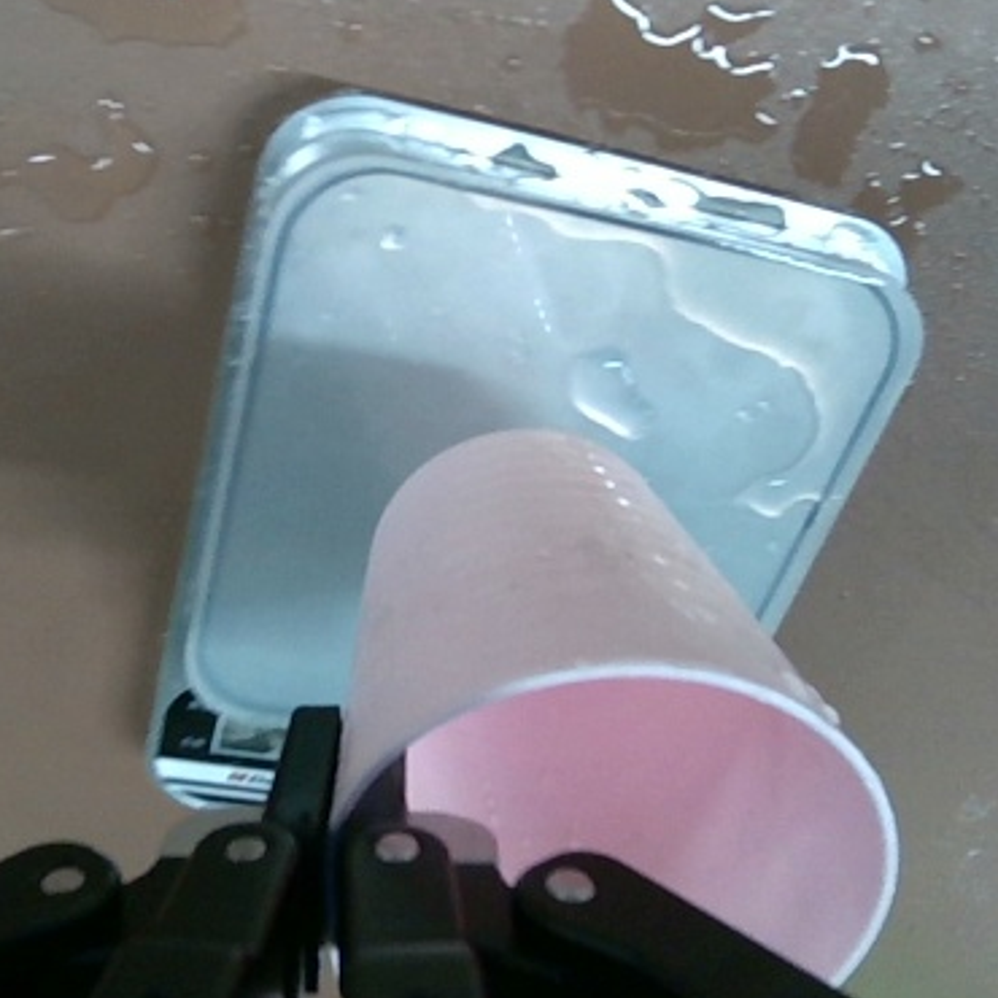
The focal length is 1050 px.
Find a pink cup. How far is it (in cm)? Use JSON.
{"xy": [635, 713], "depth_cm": 18.7}
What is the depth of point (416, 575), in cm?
16.3
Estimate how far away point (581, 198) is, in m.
0.207
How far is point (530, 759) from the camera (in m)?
0.190
